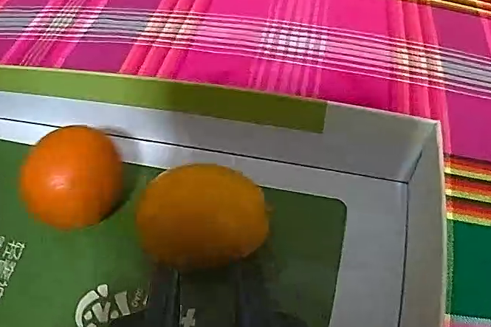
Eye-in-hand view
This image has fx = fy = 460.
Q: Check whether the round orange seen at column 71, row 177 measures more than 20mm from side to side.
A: Yes.
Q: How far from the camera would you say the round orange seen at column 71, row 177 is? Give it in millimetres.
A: ~141mm.
